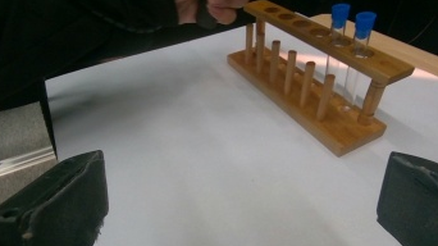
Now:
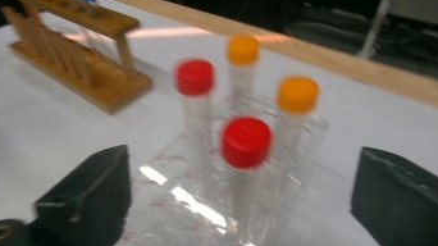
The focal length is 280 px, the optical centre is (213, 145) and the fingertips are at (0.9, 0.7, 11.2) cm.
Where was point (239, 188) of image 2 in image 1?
out of view
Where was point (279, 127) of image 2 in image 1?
out of view
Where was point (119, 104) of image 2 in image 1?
[350, 147]
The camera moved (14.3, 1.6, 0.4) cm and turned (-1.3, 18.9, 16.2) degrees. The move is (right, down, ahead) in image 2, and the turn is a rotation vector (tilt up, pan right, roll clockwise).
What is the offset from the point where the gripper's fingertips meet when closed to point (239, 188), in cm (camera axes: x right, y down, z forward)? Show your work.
Match in image 1: out of view, so can't triangulate
Estimated depth ≈ 12.5 cm
Right of the camera = (x − centre x) × depth / focal length = (239 − 213) × 12.5 / 280 = 1.2 cm
Down from the camera = (y − centre y) × depth / focal length = (188 − 145) × 12.5 / 280 = 1.9 cm
Offset = (right, down, depth) − fingertips = (1.2, 1.9, 12.5) − (0.9, 0.7, 11.2) = (0.3, 1.2, 1.3) cm
Would closing now pinch that exact spot? maybe
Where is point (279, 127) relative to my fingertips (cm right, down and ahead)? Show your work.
Match in image 1: out of view, so can't triangulate
Estimated depth ≈ 15.6 cm
Right of the camera = (x − centre x) × depth / focal length = (279 − 213) × 15.6 / 280 = 3.7 cm
Down from the camera = (y − centre y) × depth / focal length = (127 − 145) × 15.6 / 280 = -1.0 cm
Offset = (right, down, depth) − fingertips = (3.7, -1.0, 15.6) − (0.9, 0.7, 11.2) = (2.8, -1.7, 4.4) cm
Would closing now pinch that exact spot? no
